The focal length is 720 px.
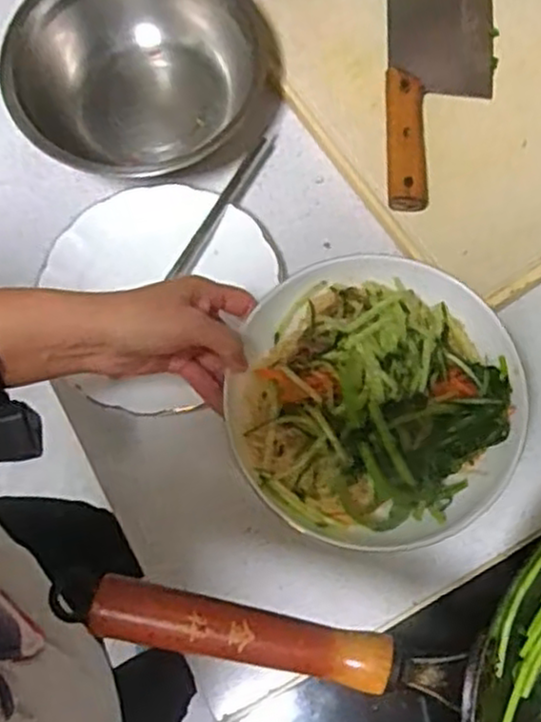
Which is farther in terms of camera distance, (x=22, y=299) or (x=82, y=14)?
(x=82, y=14)

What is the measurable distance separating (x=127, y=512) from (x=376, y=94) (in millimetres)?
406

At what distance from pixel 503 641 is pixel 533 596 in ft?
0.14

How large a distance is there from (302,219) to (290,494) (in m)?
0.27

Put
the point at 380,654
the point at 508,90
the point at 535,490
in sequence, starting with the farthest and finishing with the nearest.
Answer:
the point at 508,90 → the point at 535,490 → the point at 380,654

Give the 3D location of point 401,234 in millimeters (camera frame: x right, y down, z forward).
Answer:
(112, -104, 600)

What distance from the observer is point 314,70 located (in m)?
0.64

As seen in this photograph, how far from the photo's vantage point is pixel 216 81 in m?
0.67

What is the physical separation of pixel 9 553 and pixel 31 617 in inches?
1.99

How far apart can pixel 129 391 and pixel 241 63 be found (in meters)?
0.30

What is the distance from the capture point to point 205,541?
56.3 centimetres

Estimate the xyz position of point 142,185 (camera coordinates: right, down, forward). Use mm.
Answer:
(-100, -141, 621)

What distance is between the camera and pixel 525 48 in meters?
0.63

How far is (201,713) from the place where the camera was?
4.071 ft

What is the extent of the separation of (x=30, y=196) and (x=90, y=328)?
0.885 ft

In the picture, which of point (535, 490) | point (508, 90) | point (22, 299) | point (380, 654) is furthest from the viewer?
point (508, 90)

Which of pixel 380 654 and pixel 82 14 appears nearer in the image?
pixel 380 654

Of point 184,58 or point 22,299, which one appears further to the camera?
point 184,58

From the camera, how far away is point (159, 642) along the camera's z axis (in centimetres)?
38.1

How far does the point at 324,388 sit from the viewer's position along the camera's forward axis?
0.47 metres

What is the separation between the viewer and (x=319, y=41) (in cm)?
64.8

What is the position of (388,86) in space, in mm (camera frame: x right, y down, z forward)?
(104, -232, 621)

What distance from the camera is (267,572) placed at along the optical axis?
543 millimetres
